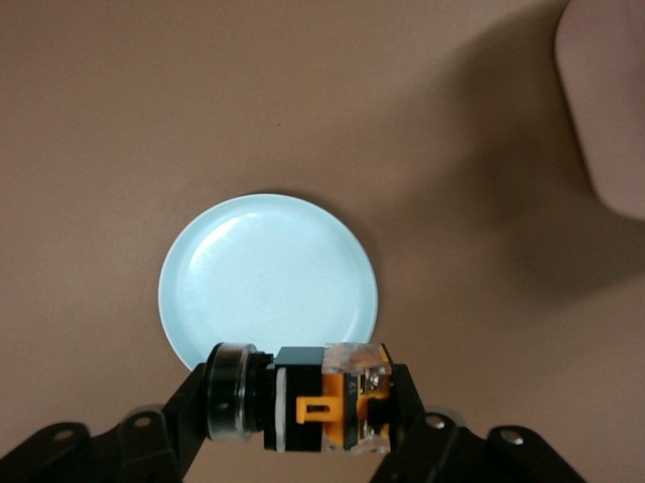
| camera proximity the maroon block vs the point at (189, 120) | not found |
| orange switch position in the image | (325, 408) |
